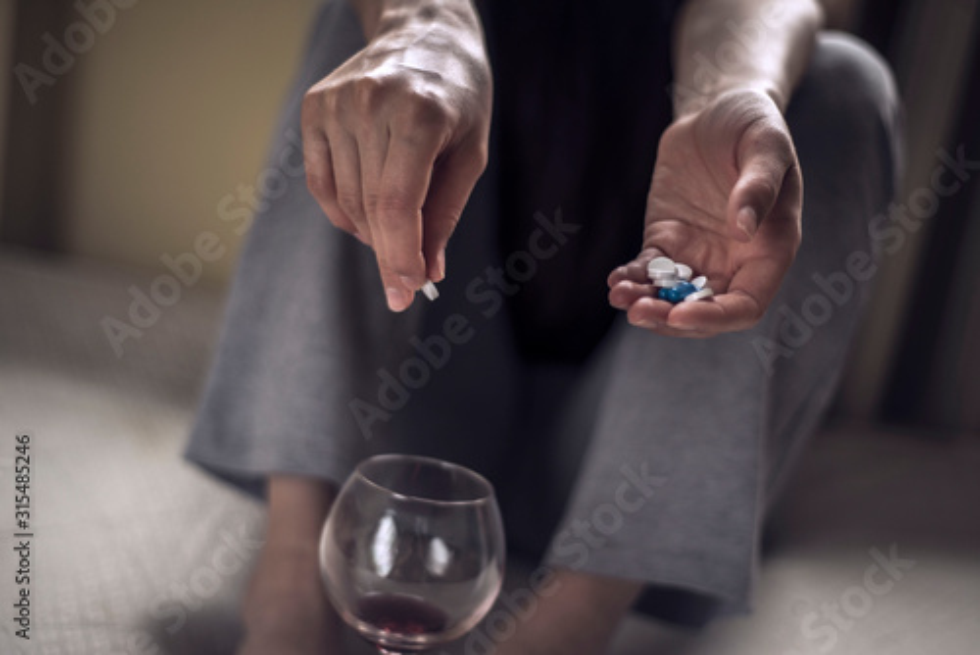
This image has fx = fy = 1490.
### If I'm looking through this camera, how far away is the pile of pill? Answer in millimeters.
818 mm

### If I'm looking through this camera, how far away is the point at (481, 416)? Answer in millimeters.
1175 mm

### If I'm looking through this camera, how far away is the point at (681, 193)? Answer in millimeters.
861 mm

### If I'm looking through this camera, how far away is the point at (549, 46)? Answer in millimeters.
1038 mm

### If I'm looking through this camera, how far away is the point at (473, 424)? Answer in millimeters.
1179 mm

